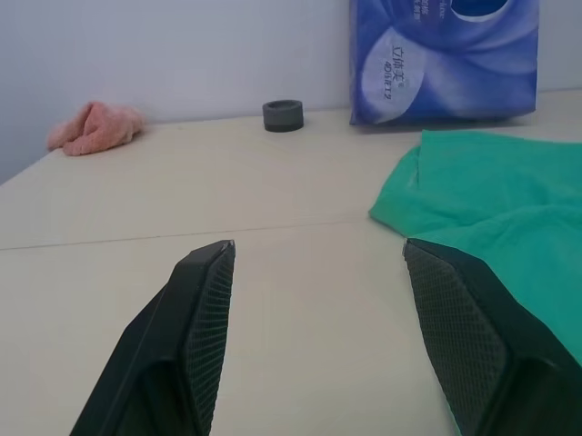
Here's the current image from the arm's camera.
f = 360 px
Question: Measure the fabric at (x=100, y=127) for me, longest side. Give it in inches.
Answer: 5.7 in

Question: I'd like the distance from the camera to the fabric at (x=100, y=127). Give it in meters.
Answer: 0.524 m

